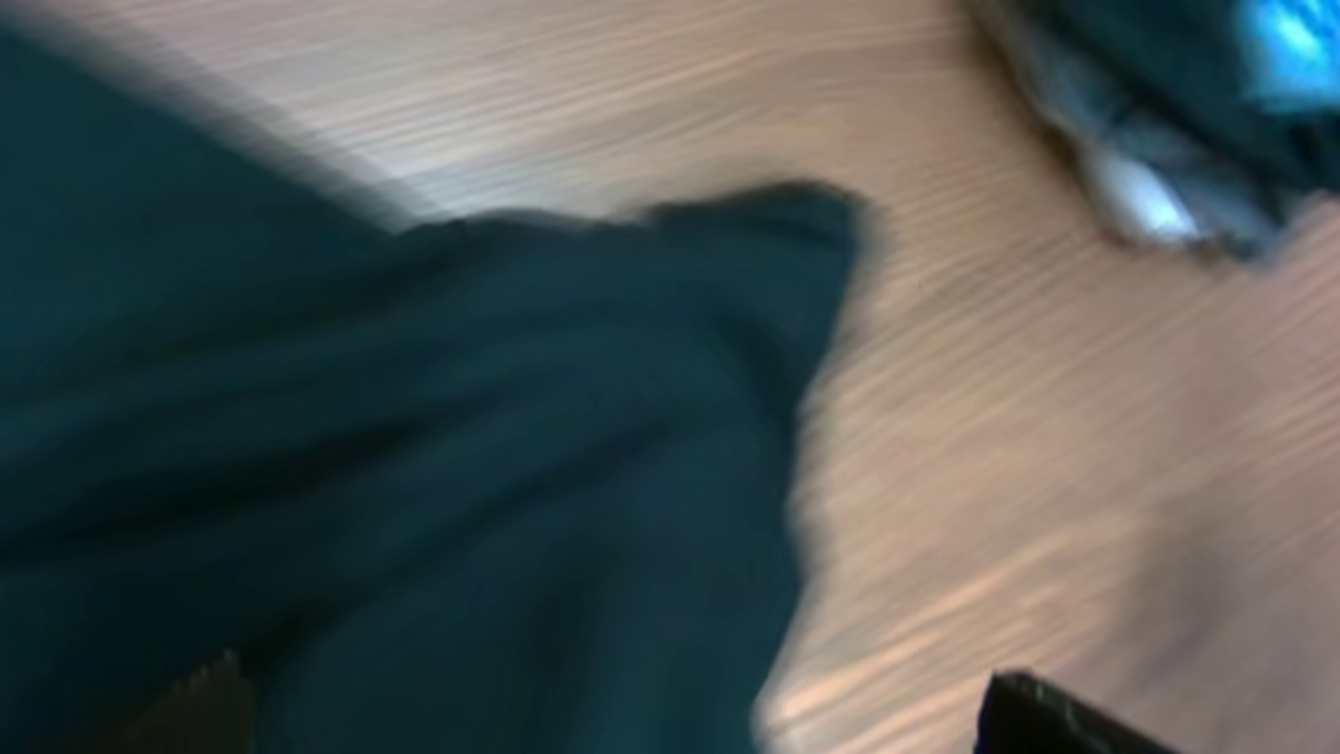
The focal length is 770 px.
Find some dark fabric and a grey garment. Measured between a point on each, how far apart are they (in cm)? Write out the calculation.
Dark fabric: pixel (295, 437), depth ≈ 22.6 cm
Grey garment: pixel (1178, 199), depth ≈ 31.6 cm
Gap in the image plane ≈ 34.3 cm
Depth gap = 31.6 − 22.6 = 9.0 cm
Total distance = √(gap in the image plane² + depth gap²) = √(34.3² + 9.0²) = 35.5 cm
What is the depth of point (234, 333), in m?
0.222
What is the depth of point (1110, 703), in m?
0.326
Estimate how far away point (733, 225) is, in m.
0.273
